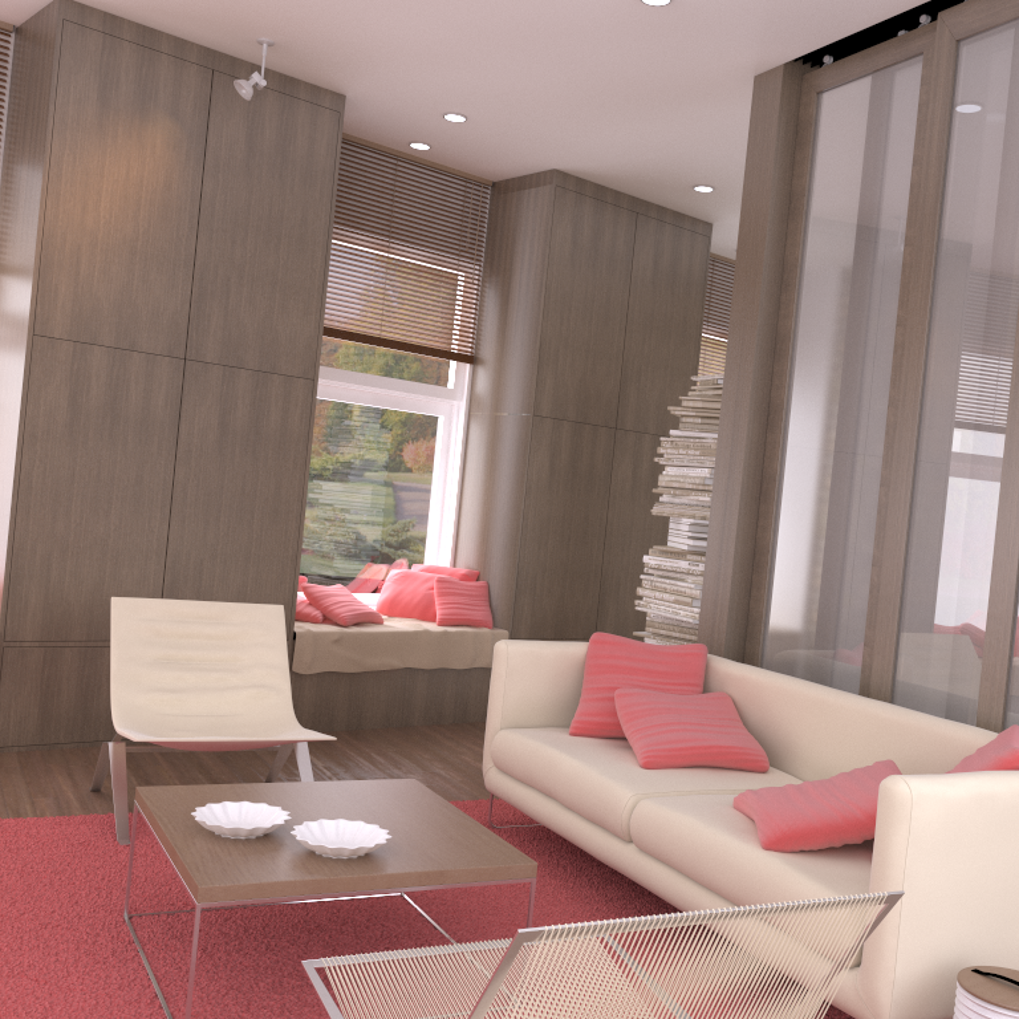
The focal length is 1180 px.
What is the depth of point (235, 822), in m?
3.01
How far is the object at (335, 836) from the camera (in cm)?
295.0
